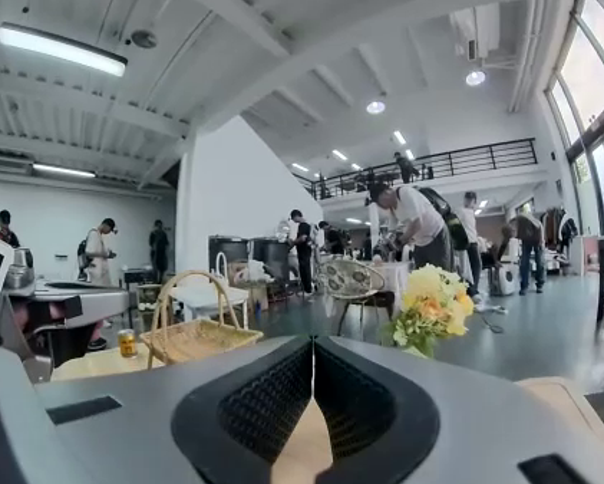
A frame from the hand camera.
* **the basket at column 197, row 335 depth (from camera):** 0.42 metres
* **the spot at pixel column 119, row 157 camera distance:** 3.01 metres
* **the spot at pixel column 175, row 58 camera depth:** 1.41 metres
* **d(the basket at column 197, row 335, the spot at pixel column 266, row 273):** 2.14 metres
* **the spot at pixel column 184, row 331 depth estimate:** 0.43 metres
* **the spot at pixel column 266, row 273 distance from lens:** 2.54 metres
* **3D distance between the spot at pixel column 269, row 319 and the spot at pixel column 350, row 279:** 1.51 metres
